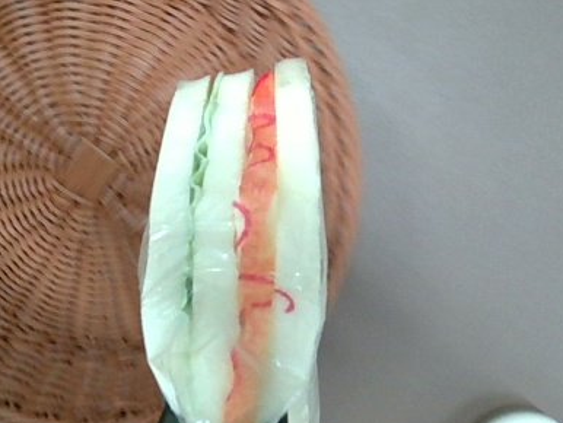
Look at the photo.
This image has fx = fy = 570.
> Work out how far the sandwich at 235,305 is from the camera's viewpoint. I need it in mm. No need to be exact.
134
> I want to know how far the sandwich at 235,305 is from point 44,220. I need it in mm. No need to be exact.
232
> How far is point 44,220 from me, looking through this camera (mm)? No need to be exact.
327
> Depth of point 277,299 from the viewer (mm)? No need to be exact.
135
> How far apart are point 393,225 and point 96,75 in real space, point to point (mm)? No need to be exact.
189
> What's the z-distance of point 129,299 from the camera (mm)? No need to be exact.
334
